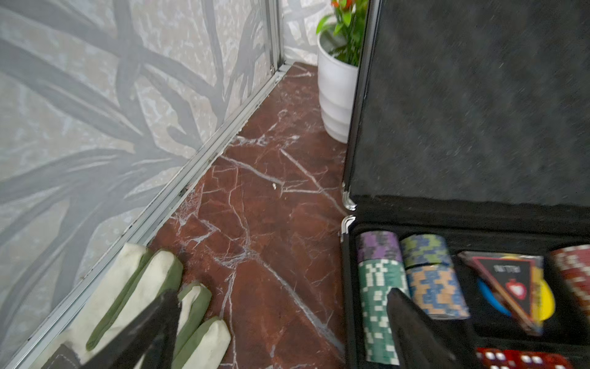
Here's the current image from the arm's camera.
The glove @ (x=124, y=285) — depth?
approx. 19.5 cm
Compute the depth of pixel (x=129, y=224) in camera coordinates.
approx. 29.7 cm
Measure how much further back pixel (x=535, y=296) is relative to pixel (x=424, y=14).
approx. 3.3 cm
